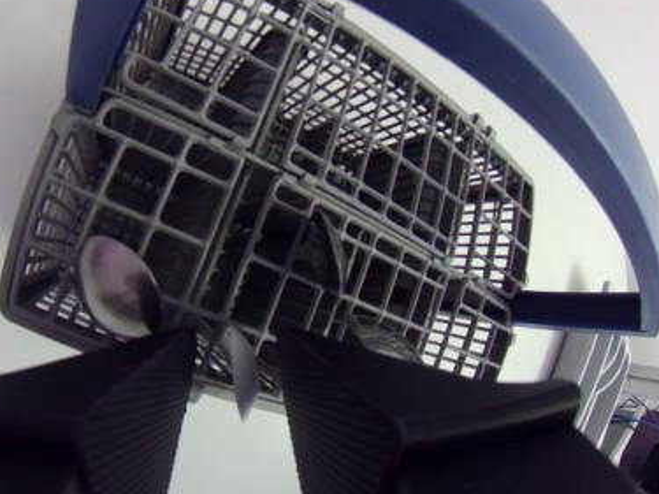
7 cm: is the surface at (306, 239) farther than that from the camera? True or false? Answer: true
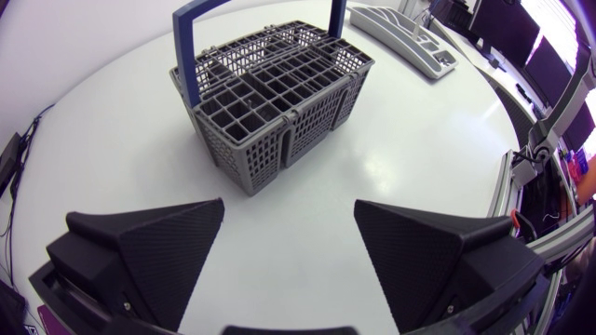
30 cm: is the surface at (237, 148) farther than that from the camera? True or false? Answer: false
